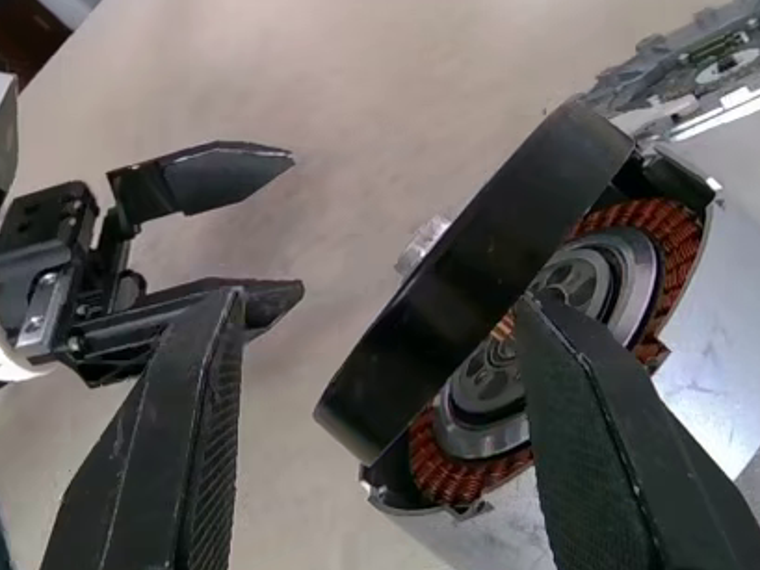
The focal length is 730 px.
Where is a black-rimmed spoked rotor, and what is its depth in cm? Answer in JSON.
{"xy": [485, 268], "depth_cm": 9.8}
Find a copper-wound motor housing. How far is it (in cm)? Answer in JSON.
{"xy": [682, 316], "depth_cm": 11.4}
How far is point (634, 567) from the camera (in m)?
0.062
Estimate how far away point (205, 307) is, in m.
0.095
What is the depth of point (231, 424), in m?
0.082
